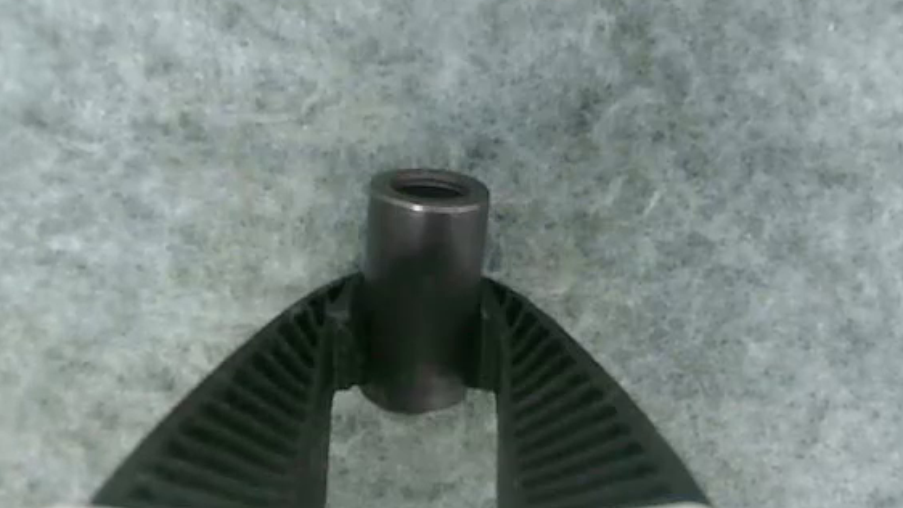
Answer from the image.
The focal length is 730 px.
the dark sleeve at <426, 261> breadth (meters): 0.020
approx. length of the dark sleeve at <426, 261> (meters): 0.042
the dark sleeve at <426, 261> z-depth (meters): 0.114
